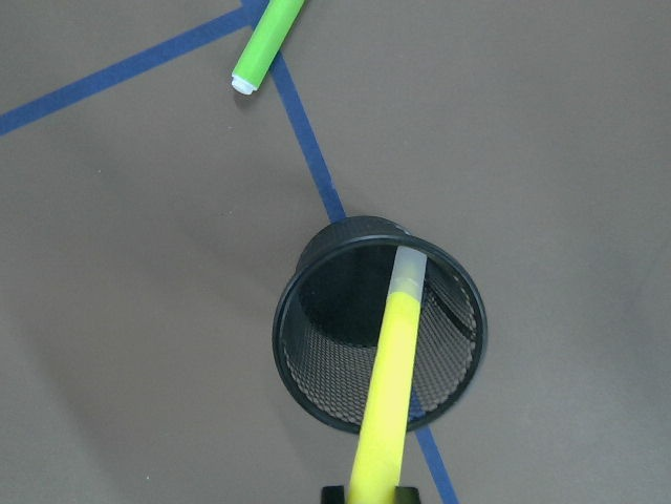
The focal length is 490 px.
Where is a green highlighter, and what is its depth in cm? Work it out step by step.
Position in the image: (278, 18)
Opposite edges: (252, 36), (278, 49)
Size in the image = sqrt((278 - 252)^2 + (49 - 36)^2) = 29 px
Physical size ≈ 1.5 cm
Depth = focal length * physical size / size in the image = 490 * 1.5 / 29 = 25.3 cm
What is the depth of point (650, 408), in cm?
32.0
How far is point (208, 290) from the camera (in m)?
0.29
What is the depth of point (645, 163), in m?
0.29
